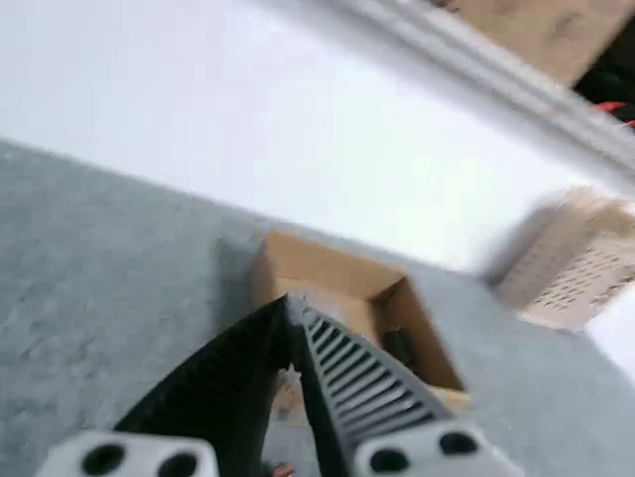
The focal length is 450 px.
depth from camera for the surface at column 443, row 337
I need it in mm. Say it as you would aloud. four hundred seventy-nine millimetres
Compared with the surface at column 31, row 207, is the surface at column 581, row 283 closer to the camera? no
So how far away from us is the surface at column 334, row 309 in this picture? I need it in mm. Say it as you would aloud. four hundred twenty-six millimetres
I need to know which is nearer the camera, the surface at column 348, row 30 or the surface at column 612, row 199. the surface at column 348, row 30
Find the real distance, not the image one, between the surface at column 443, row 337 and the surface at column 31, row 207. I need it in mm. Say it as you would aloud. four hundred two millimetres
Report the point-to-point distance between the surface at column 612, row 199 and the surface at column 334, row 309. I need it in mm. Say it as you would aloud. four hundred thirty-four millimetres
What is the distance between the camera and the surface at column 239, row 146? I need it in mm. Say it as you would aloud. four hundred fifty-five millimetres
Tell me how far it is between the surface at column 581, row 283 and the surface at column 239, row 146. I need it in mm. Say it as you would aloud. four hundred seventy-five millimetres
